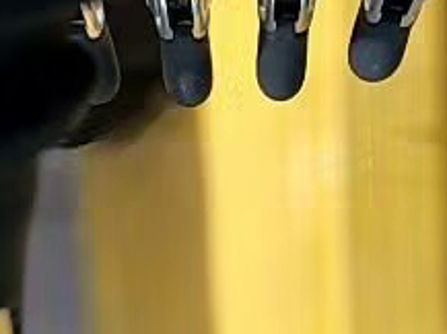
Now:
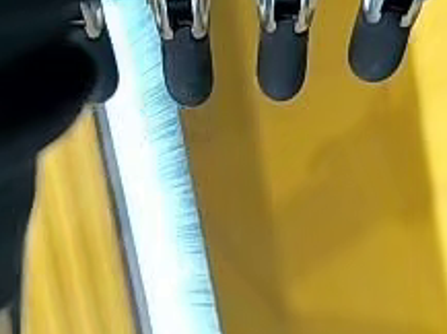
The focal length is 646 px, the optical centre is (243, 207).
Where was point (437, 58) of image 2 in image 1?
out of view
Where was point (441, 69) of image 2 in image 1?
out of view
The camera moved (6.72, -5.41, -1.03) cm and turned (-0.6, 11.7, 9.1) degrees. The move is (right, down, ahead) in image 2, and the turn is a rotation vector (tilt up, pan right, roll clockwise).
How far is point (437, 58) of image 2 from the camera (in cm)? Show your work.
Match in image 1: out of view, so can't triangulate
Depth: about 47.4 cm
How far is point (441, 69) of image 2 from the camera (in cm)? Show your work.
Match in image 1: out of view, so can't triangulate
Depth: about 47.2 cm
